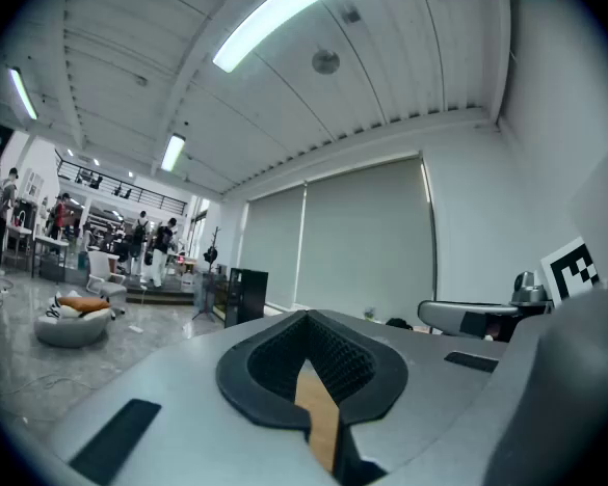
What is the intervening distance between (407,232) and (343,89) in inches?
64.22

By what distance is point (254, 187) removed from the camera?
3.066m

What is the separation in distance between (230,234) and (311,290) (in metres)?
2.359

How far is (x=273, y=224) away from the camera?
9.275 feet

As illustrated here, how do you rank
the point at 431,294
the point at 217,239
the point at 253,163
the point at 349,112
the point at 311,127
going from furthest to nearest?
the point at 217,239 → the point at 253,163 → the point at 311,127 → the point at 349,112 → the point at 431,294

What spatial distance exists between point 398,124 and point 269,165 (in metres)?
2.128

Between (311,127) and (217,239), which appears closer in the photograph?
(311,127)

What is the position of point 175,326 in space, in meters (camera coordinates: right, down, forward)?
(-1.901, 1.272, 1.809)

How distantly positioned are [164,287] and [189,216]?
3597mm

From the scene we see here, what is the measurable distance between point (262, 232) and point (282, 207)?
645 millimetres

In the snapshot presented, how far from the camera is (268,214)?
297.6cm

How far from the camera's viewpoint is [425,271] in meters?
1.348

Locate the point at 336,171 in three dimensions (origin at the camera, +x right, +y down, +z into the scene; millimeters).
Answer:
(464, -1019, 2096)

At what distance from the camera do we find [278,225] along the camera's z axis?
2746 mm

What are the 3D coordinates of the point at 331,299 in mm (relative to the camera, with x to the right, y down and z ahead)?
(340, 719, 1921)

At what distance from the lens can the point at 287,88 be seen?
3.844 ft

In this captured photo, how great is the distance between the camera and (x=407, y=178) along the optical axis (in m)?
1.564

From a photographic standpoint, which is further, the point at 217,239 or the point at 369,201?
the point at 217,239

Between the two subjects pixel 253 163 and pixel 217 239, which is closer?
pixel 253 163

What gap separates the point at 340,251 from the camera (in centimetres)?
196.2

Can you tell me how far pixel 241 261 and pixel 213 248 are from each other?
775mm

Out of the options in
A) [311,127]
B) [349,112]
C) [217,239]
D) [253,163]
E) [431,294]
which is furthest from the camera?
[217,239]

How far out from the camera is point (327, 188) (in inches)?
87.95
